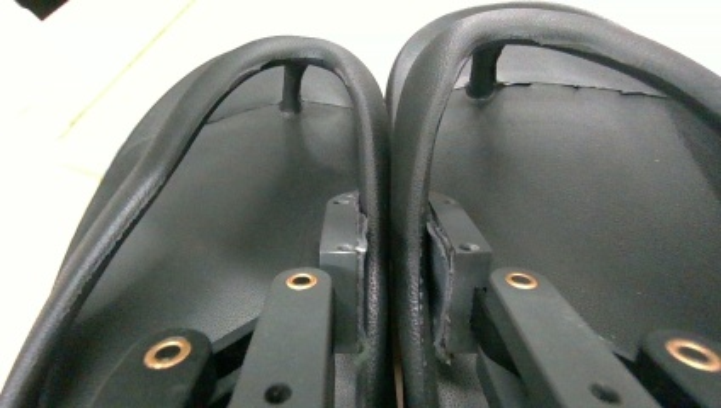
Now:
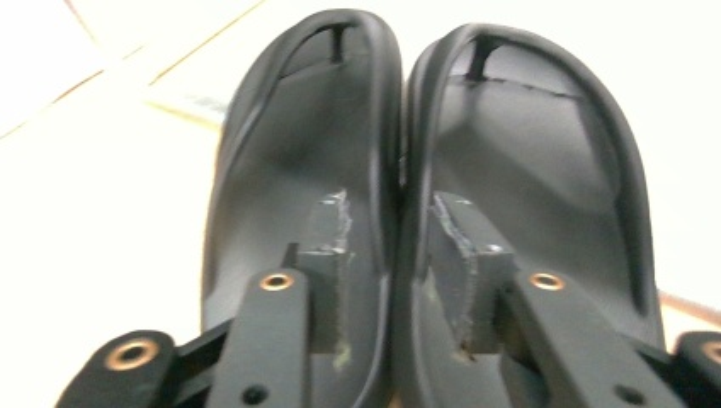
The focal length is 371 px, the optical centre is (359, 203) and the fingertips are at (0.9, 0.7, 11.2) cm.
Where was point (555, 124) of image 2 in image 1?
[613, 130]
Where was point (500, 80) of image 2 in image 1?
[524, 84]
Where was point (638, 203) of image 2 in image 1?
out of view
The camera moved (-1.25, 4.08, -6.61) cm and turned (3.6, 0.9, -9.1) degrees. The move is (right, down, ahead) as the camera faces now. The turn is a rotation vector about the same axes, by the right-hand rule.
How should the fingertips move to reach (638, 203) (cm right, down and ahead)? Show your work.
In image 1: out of view, so can't triangulate
Depth ~ 18.7 cm
Right of the camera = (x - centre x) * depth / focal length = (638 - 359) * 18.7 / 371 = 14.1 cm
Down from the camera = (y - centre y) * depth / focal length = (203 - 203) * 18.7 / 371 = 0.0 cm
From the fingertips = (right, down, depth) - fingertips = (14.1, 0.0, 18.7) - (0.9, 0.7, 11.2) = (13.2, -0.7, 7.5) cm
Is that point where the fingertips would close? no
